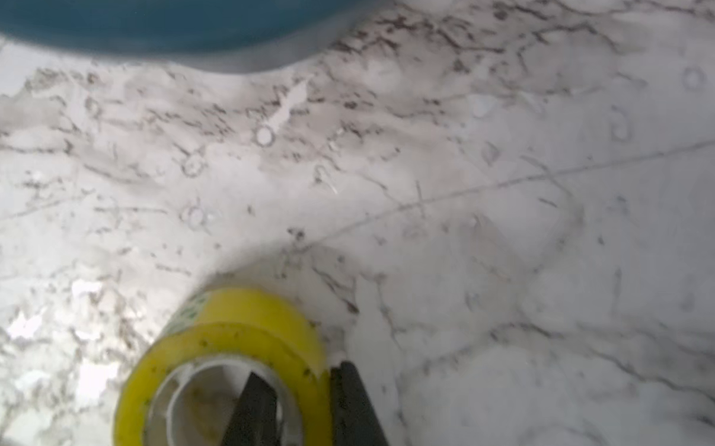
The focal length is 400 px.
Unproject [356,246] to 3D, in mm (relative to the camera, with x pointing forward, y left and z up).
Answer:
(107, 1, -5)

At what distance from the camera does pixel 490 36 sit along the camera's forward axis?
106 millimetres

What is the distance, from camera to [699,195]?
0.117m

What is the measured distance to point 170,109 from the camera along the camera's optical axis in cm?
9.8

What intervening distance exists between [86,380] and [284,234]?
64 millimetres

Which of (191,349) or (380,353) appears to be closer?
(191,349)

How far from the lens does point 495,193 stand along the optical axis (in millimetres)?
110

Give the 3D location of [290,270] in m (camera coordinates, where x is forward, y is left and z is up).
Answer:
(0.106, 0.018, -0.011)

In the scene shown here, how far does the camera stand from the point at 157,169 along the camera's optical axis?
0.325 feet

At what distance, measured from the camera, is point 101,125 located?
0.096m

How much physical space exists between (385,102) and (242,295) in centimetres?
5.9

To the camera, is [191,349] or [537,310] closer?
[191,349]

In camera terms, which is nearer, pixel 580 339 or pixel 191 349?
pixel 191 349

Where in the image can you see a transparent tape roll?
(223,330)

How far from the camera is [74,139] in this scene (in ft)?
0.313

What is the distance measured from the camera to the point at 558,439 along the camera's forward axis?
119mm

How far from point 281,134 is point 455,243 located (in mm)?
53

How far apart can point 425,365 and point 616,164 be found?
70mm
